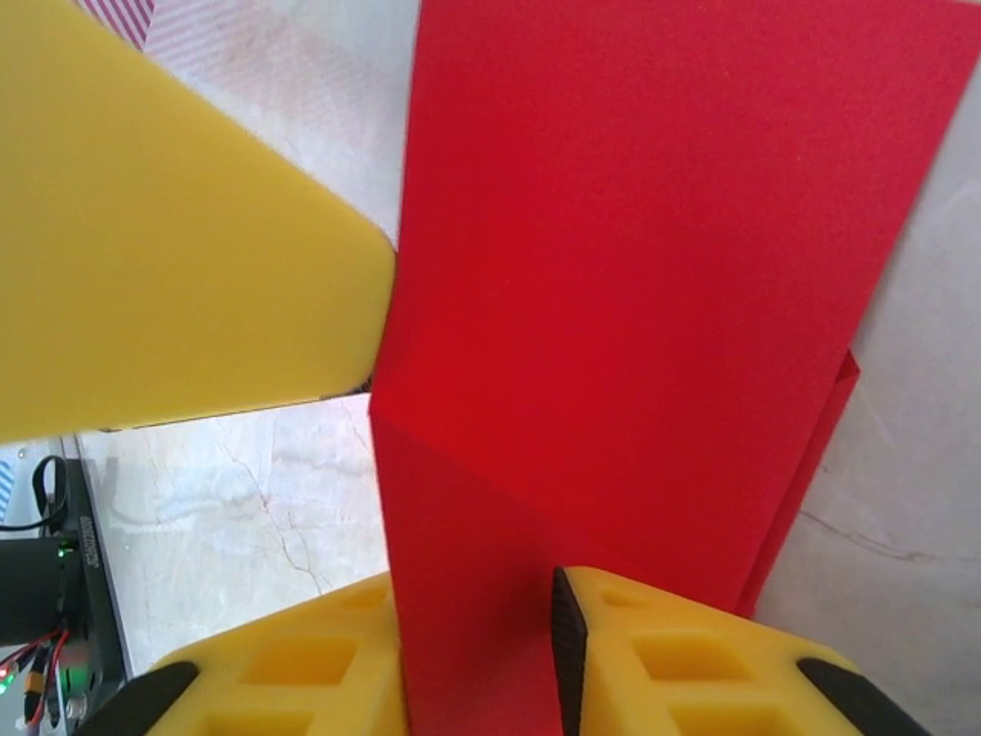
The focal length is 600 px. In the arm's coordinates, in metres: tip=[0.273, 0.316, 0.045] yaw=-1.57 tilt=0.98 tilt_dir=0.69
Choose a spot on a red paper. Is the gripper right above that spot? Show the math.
Red paper: pixel (659, 192)
Going straight down, the gripper lands at: (492, 597)
Offset right in the image ≈ 0.022 m
Offset up in the image ≈ 0.068 m
Image right, in the arm's axes = (cos(yaw), sin(yaw)) = (cos(-1.57), sin(-1.57)) = (0.001, -1.000)
Image up, in the arm's axes = (-sin(yaw), cos(yaw)) = (1.000, 0.001)
Move = offset right * image right + offset up * image up = 0.022 * (0.001, -1.000) + 0.068 * (1.000, 0.001) = (0.068, -0.022) m
New position = tip + move = (0.273, 0.316) + (0.068, -0.022) = (0.341, 0.294) m
Distance to move = sqrt(0.068^2 + (-0.022)^2) = 0.071 m
Lined up (within 0.02 m)? 0.071 >= 0.02, so no
